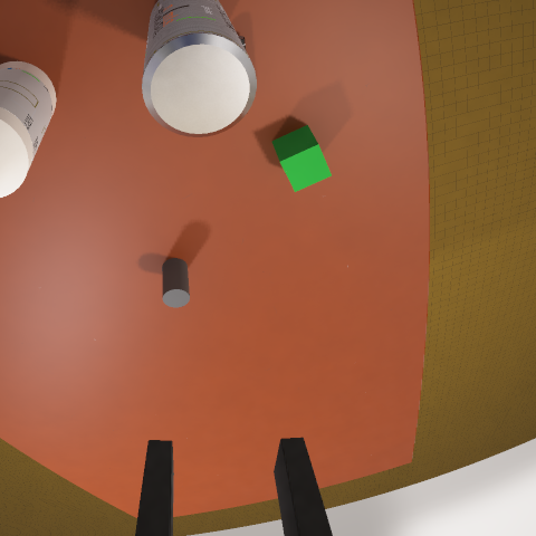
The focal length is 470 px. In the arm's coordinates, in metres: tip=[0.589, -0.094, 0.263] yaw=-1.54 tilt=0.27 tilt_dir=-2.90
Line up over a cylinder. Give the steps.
Cylinder: pixel (175, 283)
Spot straight below the gripper: (183, 69)
Gap right in the image ≈ -0.006 m
Gap up in the image ≈ -0.189 m
Image right, in the arm's axes = (cos(yaw), sin(yaw)) = (cos(-1.54), sin(-1.54)) = (0.031, -1.000)
Image up, in the arm's axes = (-sin(yaw), cos(yaw)) = (1.000, 0.031)
Move = gap right × image right + gap up × image up = -0.006 × (0.031, -1.000) + (-0.189) × (1.000, 0.031) = (-0.189, 0.000) m
Goal = tip + move = (0.589, -0.094) + (-0.189, 0.000) = (0.400, -0.094) m
Distance to move = √((-0.189)² + 0.000²) = 0.189 m
Lined up before moving (within 0.02 m)? 0.189 ≥ 0.02, so no
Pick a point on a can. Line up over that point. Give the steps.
Can: pixel (195, 69)
Spot straight below the gripper: (183, 69)
Gap right in the image ≈ 0.000 m
Gap up in the image ≈ 0.048 m
Image right, in the arm's axes = (cos(yaw), sin(yaw)) = (cos(-1.54), sin(-1.54)) = (0.031, -1.000)
Image up, in the arm's axes = (-sin(yaw), cos(yaw)) = (1.000, 0.031)
Move = gap right × image right + gap up × image up = 0.000 × (0.031, -1.000) + 0.048 × (1.000, 0.031) = (0.048, 0.001) m
Goal = tip + move = (0.589, -0.094) + (0.048, 0.001) = (0.637, -0.093) m
Distance to move = √(0.048² + 0.001²) = 0.048 m
Lined up before moving (within 0.02 m)? 0.048 ≥ 0.02, so no
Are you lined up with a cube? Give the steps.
Cube: pixel (302, 158)
Spot straight below the gripper: (183, 69)
Gap right in the image ≈ 0.090 m
Gap up in the image ≈ -0.058 m
Image right, in the arm's axes = (cos(yaw), sin(yaw)) = (cos(-1.54), sin(-1.54)) = (0.031, -1.000)
Image up, in the arm's axes = (-sin(yaw), cos(yaw)) = (1.000, 0.031)
Move = gap right × image right + gap up × image up = 0.090 × (0.031, -1.000) + (-0.058) × (1.000, 0.031) = (-0.055, -0.092) m
Goal = tip + move = (0.589, -0.094) + (-0.055, -0.092) = (0.534, -0.186) m
Distance to move = √((-0.055)² + (-0.092)²) = 0.107 m
Lined up (within 0.02 m)? 0.107 ≥ 0.02, so no
